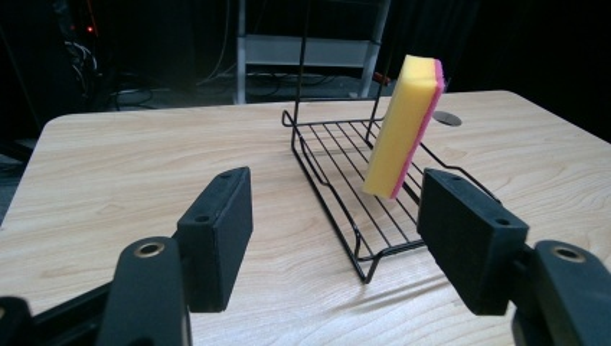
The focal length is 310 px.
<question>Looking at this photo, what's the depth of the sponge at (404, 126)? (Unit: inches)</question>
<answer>Roughly 9.4 inches</answer>
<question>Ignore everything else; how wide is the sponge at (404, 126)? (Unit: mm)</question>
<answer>Roughly 30 millimeters</answer>
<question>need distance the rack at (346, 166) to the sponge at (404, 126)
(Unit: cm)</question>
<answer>Roughly 14.0 centimeters</answer>
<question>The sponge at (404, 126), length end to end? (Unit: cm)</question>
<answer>Roughly 12.3 centimeters</answer>
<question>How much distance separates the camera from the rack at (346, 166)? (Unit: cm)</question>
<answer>Roughly 37.2 centimeters</answer>
